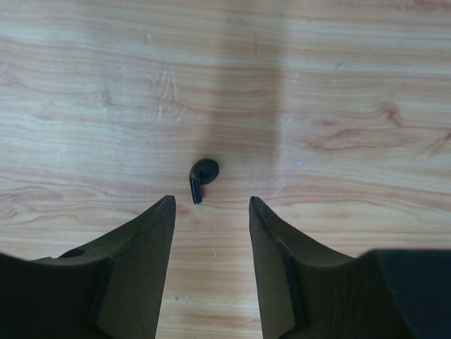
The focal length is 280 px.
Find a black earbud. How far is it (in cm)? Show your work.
Position in the image: (204, 172)
Edges: (191, 192), (211, 159)
Size in pixels = sqrt((211 - 191)^2 + (192 - 159)^2) = 39 px
True size: about 2.5 cm
Distance = focal length * true size / size in pixels = 280 * 2.5 / 39 = 17.9 cm
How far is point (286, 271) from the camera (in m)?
0.07
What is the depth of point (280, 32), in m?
0.14
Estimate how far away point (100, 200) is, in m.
0.18
